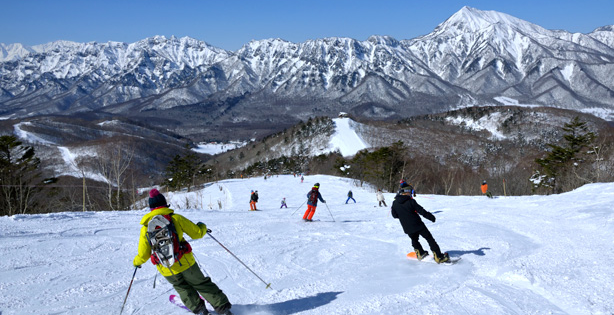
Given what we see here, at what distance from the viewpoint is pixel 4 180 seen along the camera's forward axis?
31.3 metres

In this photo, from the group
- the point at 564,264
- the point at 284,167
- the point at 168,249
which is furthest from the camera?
the point at 284,167

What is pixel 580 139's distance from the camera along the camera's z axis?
120 ft

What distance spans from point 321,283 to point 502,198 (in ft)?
51.9

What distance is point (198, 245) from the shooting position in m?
9.12

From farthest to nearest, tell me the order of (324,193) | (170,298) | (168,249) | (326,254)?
(324,193) → (326,254) → (170,298) → (168,249)

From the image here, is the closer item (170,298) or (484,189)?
(170,298)

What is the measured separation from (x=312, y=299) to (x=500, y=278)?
3258 mm

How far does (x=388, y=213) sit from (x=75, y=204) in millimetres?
22796

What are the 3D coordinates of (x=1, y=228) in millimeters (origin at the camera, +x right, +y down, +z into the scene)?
(-7671, 1800, 10053)

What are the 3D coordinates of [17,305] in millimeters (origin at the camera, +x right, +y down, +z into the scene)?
(-3852, 1980, 5284)

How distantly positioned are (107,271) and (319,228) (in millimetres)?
6307

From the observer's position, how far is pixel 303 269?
7116 millimetres

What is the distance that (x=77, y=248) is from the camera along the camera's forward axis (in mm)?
8541

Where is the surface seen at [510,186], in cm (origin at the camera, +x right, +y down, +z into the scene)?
(2495, 357, 4590)

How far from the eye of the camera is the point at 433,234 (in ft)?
32.9

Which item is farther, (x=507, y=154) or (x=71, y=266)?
(x=507, y=154)

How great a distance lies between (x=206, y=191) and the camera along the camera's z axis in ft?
139

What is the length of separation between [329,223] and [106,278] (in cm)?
786

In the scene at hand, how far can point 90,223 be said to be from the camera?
38.0 feet

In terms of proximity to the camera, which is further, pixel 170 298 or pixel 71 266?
pixel 71 266

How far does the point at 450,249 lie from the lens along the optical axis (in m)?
8.31

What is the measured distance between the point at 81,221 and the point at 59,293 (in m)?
6.70
